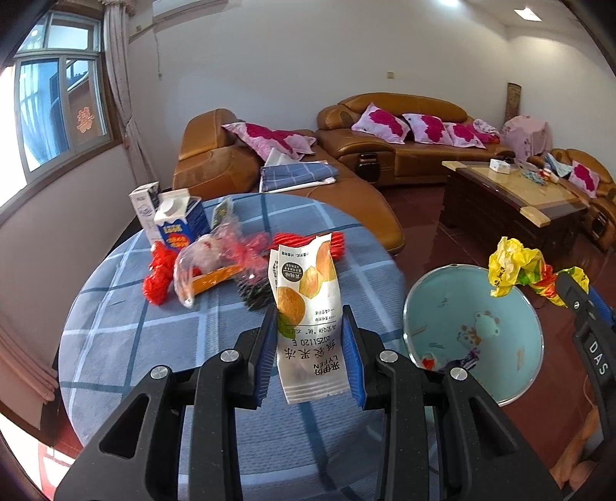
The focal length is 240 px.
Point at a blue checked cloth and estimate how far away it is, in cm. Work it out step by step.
Pixel: (277, 176)
Edge pixels: (262, 180), (330, 166)
Span in the image = sqrt((330 - 262)^2 + (180 - 166)^2) = 69 px
Actual span: about 34.7 cm
Depth = focal length * actual span / span in the image = 240 * 34.7 / 69 = 120.7 cm
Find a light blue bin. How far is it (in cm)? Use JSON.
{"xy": [452, 315], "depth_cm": 35.3}
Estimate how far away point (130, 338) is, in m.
0.243
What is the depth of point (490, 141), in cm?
191.6
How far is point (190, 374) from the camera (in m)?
0.069
